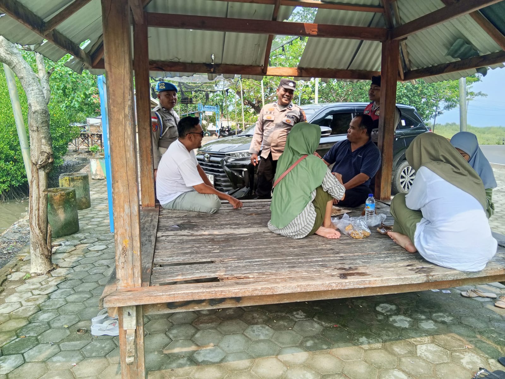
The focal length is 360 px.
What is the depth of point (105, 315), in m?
3.031
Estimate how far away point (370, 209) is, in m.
3.758
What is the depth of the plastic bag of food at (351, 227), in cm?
333.8
